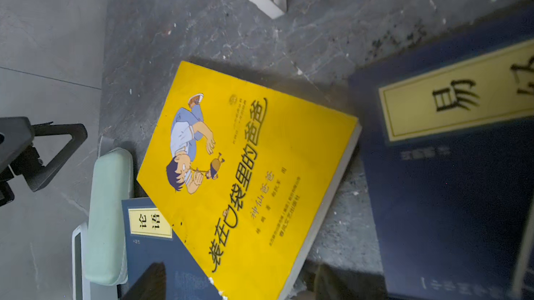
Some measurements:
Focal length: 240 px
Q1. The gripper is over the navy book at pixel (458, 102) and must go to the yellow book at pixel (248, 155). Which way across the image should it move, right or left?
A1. Left

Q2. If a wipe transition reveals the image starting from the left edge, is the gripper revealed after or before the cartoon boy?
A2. After

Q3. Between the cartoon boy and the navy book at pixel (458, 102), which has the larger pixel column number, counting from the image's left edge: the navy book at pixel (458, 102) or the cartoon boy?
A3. The navy book

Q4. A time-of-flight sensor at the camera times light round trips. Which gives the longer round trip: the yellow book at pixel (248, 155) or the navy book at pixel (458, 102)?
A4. The yellow book

